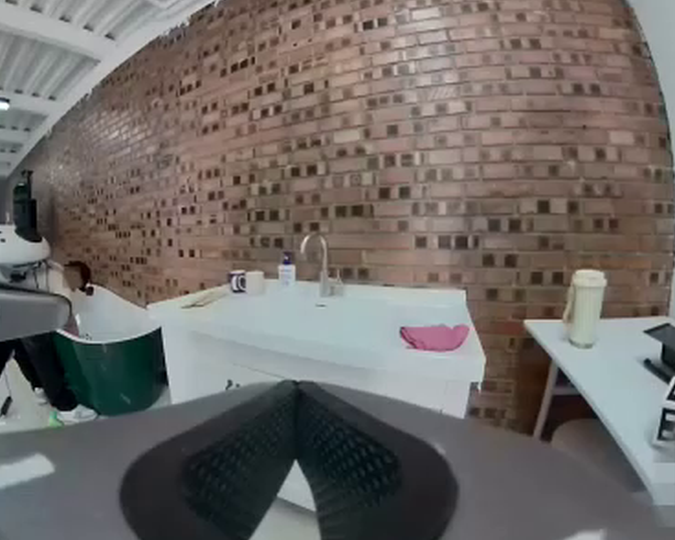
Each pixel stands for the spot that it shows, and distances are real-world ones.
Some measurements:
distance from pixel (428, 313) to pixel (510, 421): 64.7 cm
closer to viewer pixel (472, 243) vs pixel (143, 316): pixel (472, 243)
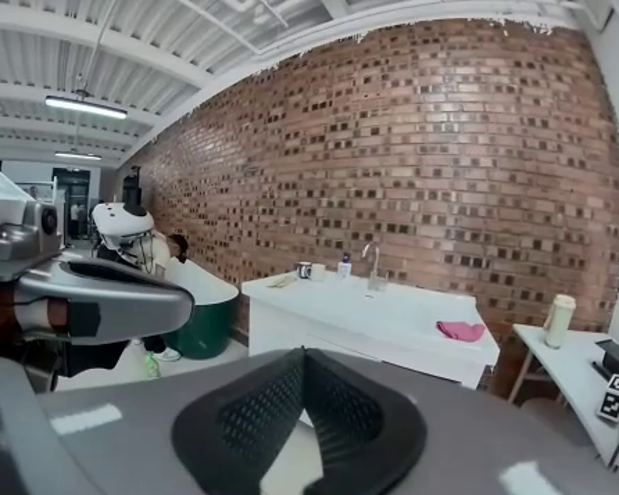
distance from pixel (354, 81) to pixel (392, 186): 73.4 cm
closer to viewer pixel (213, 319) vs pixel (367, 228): pixel (367, 228)
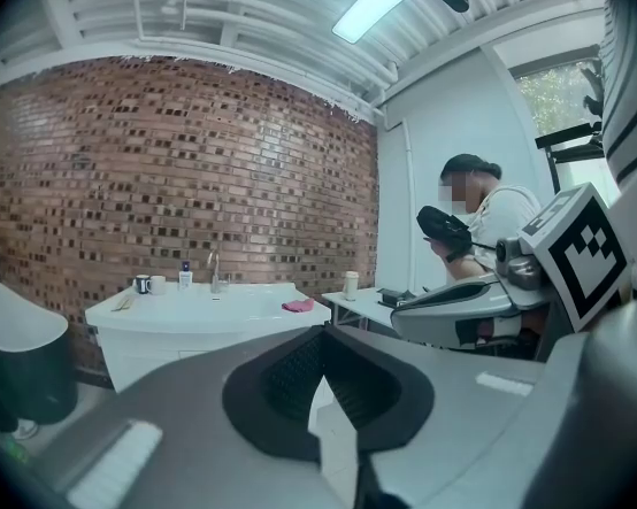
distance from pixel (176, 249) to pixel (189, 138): 69.7 cm
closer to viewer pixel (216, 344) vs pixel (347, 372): pixel (347, 372)
